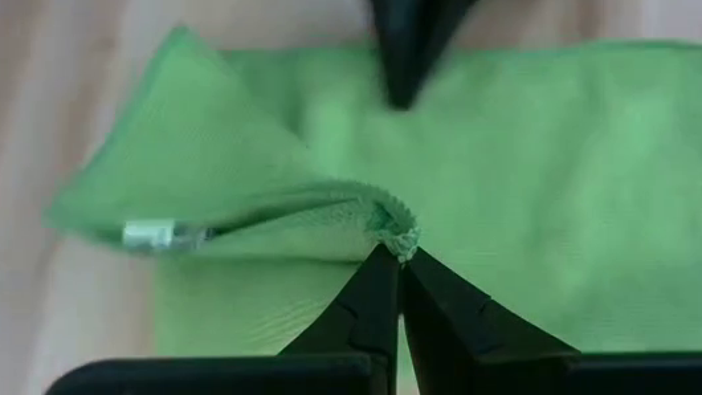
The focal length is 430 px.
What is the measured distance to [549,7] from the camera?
0.213 metres

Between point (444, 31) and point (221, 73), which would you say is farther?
point (221, 73)

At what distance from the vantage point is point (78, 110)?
0.220 metres

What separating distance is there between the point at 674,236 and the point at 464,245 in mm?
96

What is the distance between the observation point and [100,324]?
20.0cm

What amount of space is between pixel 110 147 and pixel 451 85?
0.167 m

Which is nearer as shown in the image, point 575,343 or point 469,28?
point 575,343

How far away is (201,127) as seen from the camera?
8.25 inches

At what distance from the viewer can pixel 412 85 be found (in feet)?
0.630

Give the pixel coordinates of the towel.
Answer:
[395,223]

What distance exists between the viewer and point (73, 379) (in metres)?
0.035

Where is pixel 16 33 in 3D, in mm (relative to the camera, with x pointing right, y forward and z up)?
(-175, 230, 86)

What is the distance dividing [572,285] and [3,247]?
26.4 cm

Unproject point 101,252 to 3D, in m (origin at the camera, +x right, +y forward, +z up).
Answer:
(-0.116, 0.206, -0.026)

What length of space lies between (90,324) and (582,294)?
0.725 ft

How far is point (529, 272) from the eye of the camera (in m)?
0.191

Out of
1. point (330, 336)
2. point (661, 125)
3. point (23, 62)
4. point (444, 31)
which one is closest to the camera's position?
point (330, 336)

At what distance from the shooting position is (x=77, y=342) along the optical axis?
199 millimetres
